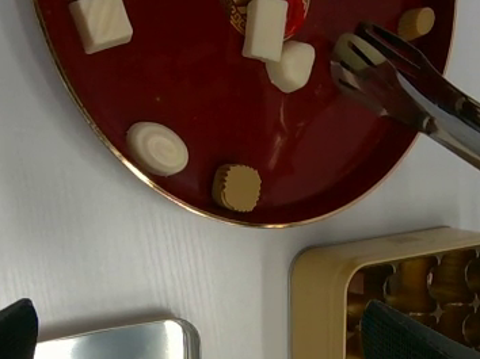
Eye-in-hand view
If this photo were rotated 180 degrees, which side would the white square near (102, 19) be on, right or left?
Right.
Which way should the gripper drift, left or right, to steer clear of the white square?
Right.
